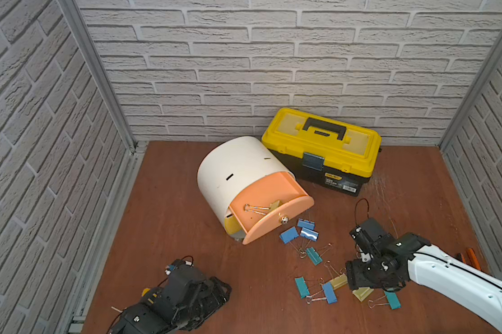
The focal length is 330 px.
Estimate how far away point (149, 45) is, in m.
0.97
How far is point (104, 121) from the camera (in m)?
1.09
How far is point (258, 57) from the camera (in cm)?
100.3
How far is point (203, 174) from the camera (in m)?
0.90
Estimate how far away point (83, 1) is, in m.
0.87
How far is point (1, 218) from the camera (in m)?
0.66
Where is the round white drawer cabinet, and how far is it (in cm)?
(231, 163), 89.6 cm
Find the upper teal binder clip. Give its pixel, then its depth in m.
(313, 255), 0.940 m
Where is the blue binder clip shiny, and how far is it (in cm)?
(310, 234), 97.9 cm
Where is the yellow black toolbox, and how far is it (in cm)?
(341, 157), 97.8 cm
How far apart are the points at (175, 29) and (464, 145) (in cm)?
102.8
